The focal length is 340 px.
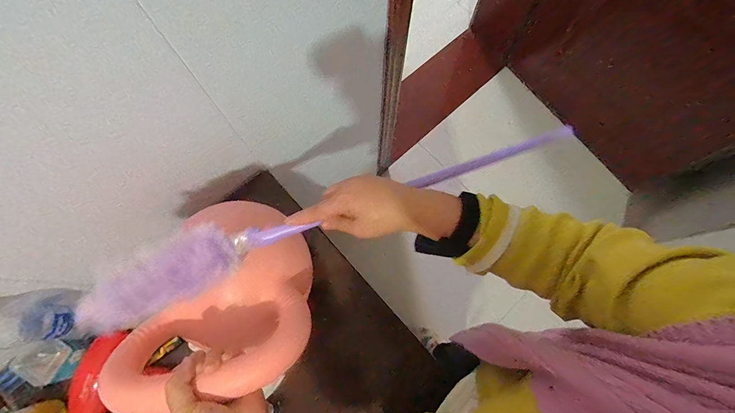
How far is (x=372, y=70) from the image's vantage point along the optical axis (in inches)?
33.06

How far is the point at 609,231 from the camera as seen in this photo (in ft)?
1.140

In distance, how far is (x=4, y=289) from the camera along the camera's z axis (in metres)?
0.530

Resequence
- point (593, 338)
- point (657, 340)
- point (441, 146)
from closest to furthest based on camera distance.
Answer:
point (657, 340)
point (593, 338)
point (441, 146)

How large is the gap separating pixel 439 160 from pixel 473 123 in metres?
0.243

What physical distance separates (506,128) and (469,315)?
89.1 centimetres

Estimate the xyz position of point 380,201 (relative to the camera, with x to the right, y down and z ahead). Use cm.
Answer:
(1.5, -0.6, 39.3)

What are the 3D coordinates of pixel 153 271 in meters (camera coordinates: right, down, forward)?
(-0.229, 0.069, 0.363)

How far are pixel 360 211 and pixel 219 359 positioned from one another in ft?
0.726

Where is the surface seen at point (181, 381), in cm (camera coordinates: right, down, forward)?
(-18.7, 17.6, 34.1)

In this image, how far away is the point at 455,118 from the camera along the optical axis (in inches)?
66.63

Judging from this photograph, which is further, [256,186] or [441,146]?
[441,146]

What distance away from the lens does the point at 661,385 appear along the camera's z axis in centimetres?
22.3

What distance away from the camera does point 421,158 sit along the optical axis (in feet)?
5.661

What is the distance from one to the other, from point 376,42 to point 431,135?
38.63 inches

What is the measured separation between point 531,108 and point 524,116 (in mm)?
75

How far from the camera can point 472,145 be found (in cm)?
176.8

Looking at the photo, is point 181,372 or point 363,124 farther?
point 363,124

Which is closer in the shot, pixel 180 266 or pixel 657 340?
pixel 657 340

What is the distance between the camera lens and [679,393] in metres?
0.215

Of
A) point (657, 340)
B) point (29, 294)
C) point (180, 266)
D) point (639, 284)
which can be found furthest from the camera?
point (29, 294)

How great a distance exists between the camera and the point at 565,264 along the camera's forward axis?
0.349 m

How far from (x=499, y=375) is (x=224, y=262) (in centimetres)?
36.3
